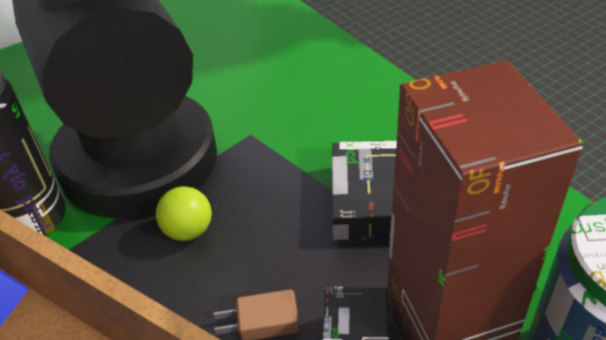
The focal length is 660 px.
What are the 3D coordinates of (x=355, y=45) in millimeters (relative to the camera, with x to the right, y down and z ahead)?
(59, -138, 732)

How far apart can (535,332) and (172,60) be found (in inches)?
12.32

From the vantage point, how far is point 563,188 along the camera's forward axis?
32.4cm

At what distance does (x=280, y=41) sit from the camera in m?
0.744

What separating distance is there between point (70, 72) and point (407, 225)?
0.251 meters

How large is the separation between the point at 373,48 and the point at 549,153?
1.900 metres

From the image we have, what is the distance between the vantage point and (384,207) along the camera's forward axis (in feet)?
1.688

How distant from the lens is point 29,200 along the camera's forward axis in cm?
51.8

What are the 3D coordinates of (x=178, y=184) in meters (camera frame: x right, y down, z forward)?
(-0.103, 0.012, 0.552)

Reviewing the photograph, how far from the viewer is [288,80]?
27.20 inches

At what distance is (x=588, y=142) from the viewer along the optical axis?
5.852ft

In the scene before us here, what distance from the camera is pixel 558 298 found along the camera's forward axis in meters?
0.362

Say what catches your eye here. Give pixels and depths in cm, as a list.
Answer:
- box (472, 214): 31.5 cm
- plug (263, 315): 46.3 cm

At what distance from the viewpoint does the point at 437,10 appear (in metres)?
2.311
